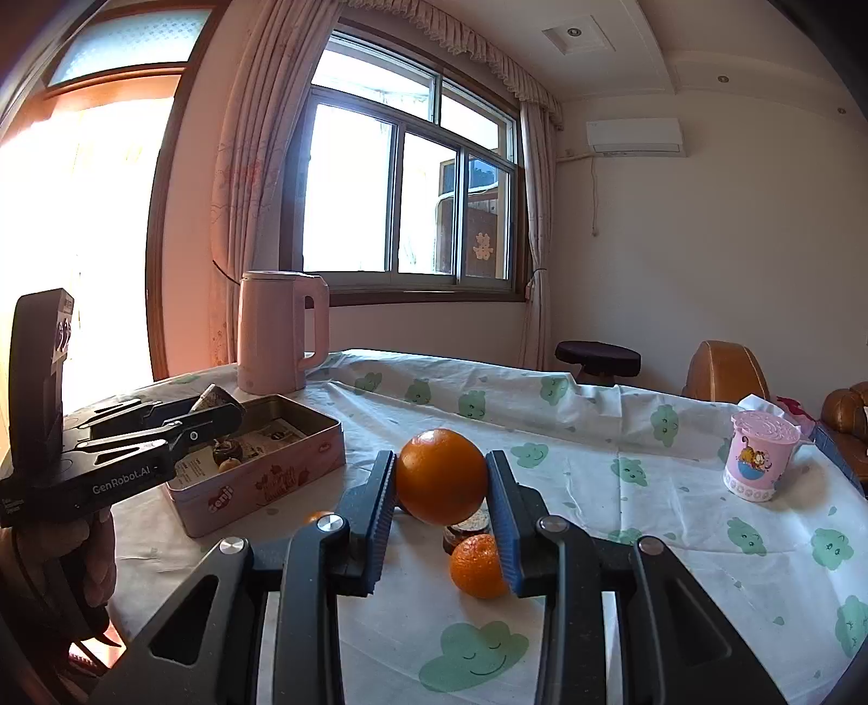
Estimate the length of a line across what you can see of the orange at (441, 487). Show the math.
True size ≈ 3.4 cm
Edges: (441, 428), (441, 525)
Size in the image = 525 - 428 = 97 px
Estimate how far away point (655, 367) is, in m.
2.087
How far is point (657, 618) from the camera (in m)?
0.039
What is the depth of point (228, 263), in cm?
93.6
